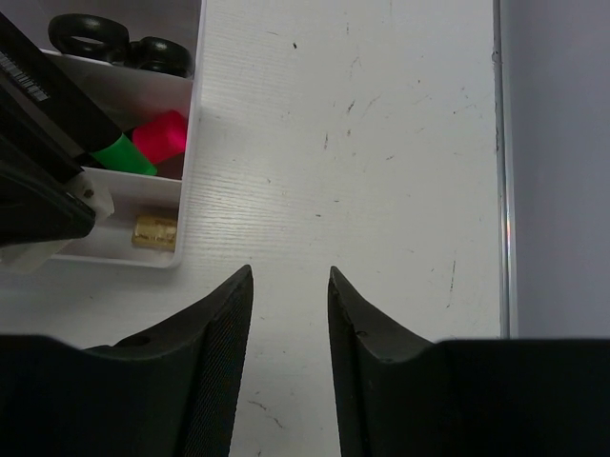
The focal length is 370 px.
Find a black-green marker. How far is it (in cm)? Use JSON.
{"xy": [34, 75], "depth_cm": 17.6}
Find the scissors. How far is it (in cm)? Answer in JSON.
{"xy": [109, 45], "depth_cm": 16.4}
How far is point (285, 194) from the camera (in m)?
0.322
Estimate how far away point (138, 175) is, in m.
0.205
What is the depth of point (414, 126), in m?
0.366
